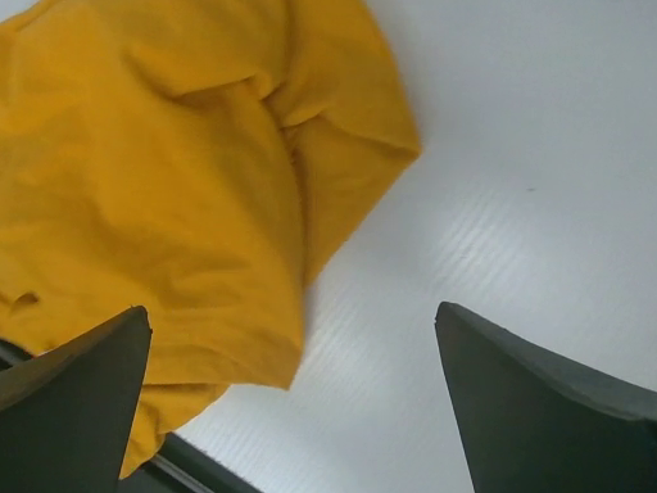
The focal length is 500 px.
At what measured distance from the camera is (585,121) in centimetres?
27.4

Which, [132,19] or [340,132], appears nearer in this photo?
[132,19]

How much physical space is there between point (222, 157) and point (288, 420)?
175mm

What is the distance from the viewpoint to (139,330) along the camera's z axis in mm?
136

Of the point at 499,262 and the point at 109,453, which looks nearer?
the point at 109,453

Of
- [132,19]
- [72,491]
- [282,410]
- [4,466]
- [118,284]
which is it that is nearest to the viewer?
[4,466]

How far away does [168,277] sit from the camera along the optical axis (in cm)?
27.8

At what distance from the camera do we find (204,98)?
0.828 feet

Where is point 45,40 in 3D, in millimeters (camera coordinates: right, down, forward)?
(-147, -107, 251)

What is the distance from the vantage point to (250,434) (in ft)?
1.07

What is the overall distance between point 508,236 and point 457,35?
113 mm

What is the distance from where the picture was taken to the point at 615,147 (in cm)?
27.4

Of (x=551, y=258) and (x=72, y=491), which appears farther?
(x=551, y=258)

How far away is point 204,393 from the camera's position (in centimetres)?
31.3

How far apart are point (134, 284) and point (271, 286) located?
7.7 cm

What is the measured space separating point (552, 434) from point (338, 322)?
0.738 feet

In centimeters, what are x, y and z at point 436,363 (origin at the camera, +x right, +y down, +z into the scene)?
(6.5, 7.1, 30.5)

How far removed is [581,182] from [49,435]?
0.910ft

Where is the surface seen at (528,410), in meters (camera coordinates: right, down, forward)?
(0.037, 0.030, 0.094)

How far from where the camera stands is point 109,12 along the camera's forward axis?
0.23 metres

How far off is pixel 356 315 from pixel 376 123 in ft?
0.37

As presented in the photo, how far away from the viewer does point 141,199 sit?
10.75 inches

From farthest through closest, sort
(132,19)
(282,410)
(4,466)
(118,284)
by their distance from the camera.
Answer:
(282,410), (118,284), (132,19), (4,466)
